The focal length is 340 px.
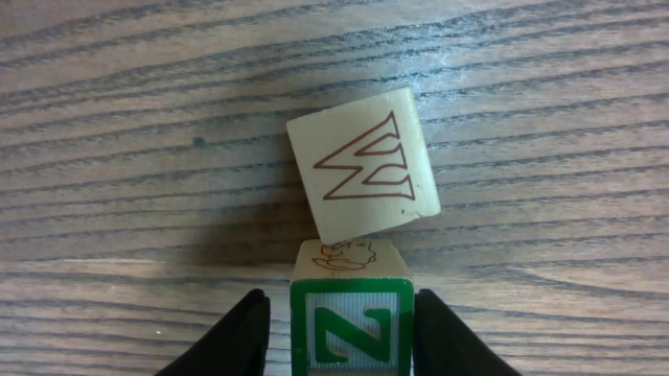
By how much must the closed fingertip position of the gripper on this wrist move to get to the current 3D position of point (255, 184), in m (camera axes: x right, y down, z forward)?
(-0.024, -0.035, 0.012)

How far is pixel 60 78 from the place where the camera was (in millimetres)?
103

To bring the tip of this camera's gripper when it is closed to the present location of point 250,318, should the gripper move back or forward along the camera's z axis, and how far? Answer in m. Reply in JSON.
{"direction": "back", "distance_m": 0.019}

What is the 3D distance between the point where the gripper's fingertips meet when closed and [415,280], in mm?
33

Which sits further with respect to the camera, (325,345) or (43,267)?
(43,267)

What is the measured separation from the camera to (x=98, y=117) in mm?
105

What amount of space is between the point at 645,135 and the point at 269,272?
0.415ft

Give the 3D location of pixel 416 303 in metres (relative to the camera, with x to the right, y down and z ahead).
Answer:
(0.020, 0.029, 0.086)

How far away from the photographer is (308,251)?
0.322 feet

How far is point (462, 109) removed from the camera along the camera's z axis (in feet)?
0.340

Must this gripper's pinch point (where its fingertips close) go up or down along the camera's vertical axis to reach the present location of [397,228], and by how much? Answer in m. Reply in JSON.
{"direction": "up", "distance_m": 0.021}

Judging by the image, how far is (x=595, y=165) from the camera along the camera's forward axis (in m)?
0.106

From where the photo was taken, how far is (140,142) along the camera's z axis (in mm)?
106

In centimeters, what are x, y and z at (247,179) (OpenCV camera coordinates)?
(-2.8, -0.3, 10.7)

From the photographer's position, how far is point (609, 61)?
3.98 inches

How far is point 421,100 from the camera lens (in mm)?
103

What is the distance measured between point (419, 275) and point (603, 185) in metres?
0.065

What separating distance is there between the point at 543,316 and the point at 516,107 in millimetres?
71

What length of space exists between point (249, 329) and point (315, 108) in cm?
6.4

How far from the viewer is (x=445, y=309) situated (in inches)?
3.16

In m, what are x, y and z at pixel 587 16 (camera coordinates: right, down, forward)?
(0.074, -0.051, 0.099)

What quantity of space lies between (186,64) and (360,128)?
6.2 cm

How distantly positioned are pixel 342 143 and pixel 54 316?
11.9cm

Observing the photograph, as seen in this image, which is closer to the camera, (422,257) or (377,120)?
(377,120)
